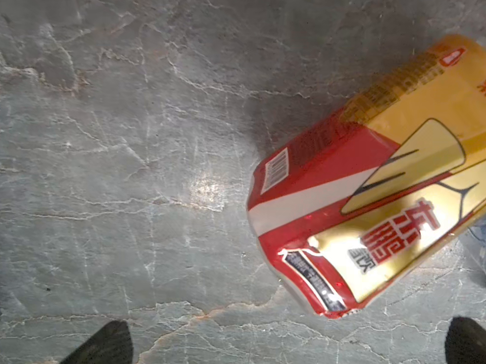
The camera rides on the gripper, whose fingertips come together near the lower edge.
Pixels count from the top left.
Which way should the end effector shift to line up with the amber bottle located at 407,180, left or right? Answer: right
Please report the up or down distance, in the wrist camera image, between the gripper's pointing line and the amber bottle located at 407,180. Measure in cm. Just the number. Use signs: + is up. Answer: 3.5
At what distance from the camera does the amber bottle located at 407,180 appear, in cm? Just the number. Answer: 10.3
